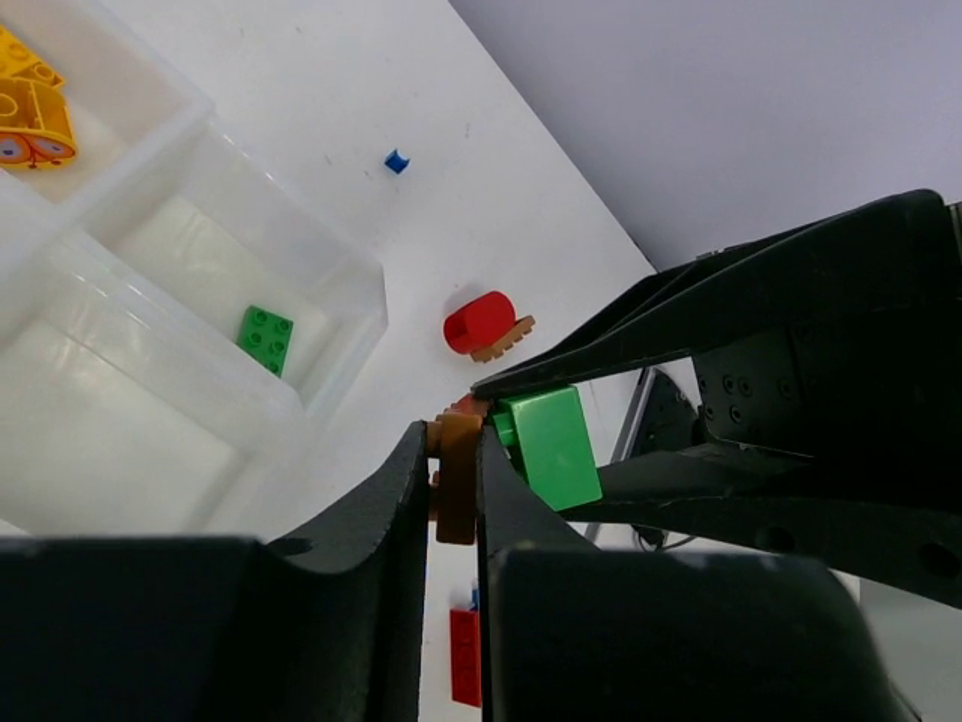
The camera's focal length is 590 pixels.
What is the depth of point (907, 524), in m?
0.119
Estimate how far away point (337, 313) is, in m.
0.437
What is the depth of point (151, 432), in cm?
34.7
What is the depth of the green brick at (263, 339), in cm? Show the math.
Actual size ≈ 3.2 cm
Edge pixels: (240, 332), (287, 348)
Size in pixels = √((287 − 240)² + (348 − 332)²) = 50 px
Distance from the camera = focal length × actual size ÷ size in pixels = 590 × 3.2 ÷ 50 = 37.8 cm
